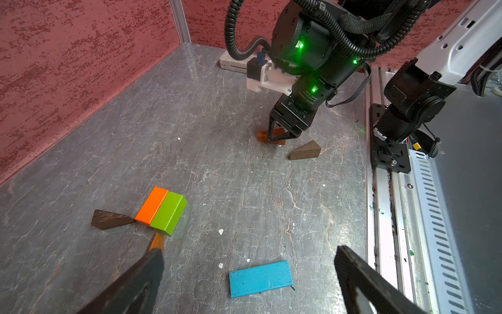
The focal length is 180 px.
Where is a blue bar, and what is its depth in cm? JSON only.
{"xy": [267, 277], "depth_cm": 25.6}
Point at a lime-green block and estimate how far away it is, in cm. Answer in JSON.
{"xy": [168, 215], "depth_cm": 29.7}
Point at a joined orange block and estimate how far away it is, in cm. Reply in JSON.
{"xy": [147, 213], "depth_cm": 29.9}
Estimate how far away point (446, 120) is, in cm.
44.6
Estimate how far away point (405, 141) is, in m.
0.403
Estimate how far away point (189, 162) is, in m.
0.394
